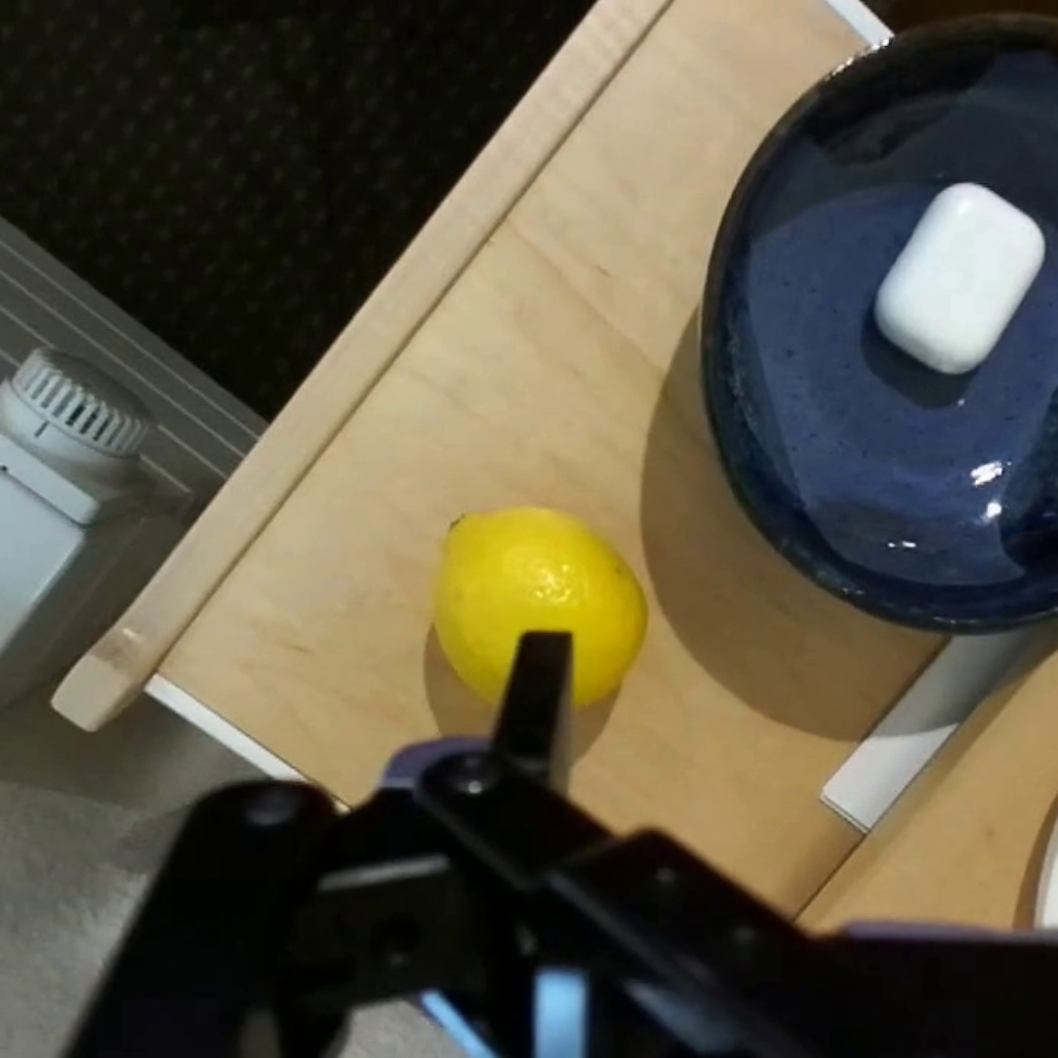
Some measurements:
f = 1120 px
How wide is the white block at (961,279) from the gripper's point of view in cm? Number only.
4.3
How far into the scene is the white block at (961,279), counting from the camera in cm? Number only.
36.9
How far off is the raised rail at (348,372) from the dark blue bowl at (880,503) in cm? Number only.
19.2
